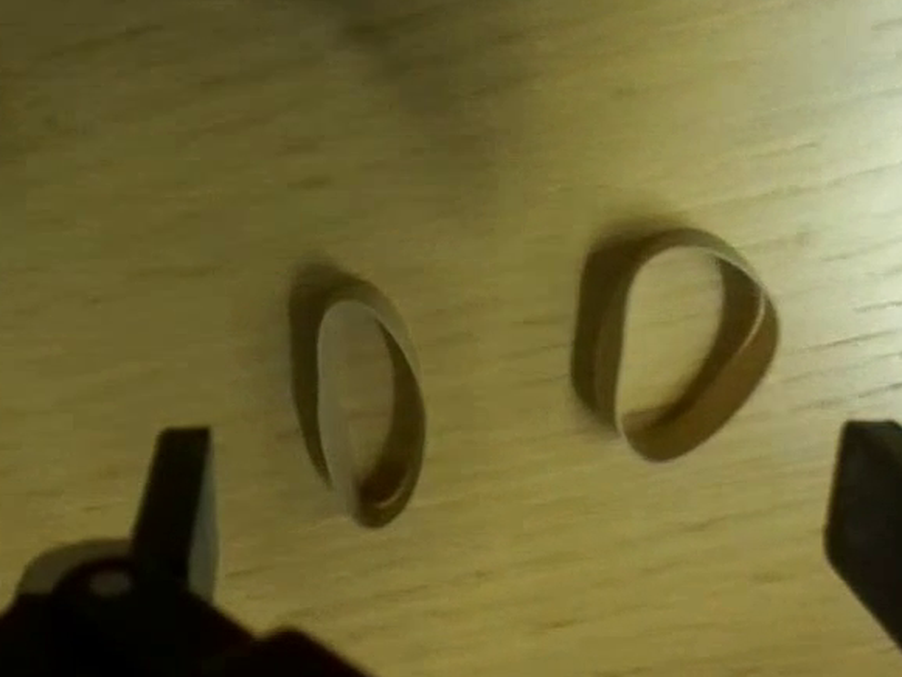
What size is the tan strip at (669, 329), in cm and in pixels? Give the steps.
True size ≈ 4.5 cm
Edges: (590, 406), (742, 259)
Size in the image = √((742 - 590)² + (406 - 259)²) = 211 px
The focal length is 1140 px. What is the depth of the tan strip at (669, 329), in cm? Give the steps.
Distance from the camera = focal length · true size / size in the image = 1140 · 4.5 / 211 = 24.3 cm
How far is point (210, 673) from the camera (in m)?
0.10
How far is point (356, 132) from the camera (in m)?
0.24
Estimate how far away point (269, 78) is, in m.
0.24
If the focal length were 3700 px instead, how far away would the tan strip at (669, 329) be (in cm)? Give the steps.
Distance from the camera = focal length · true size / size in the image = 3700 · 4.5 / 211 = 78.9 cm
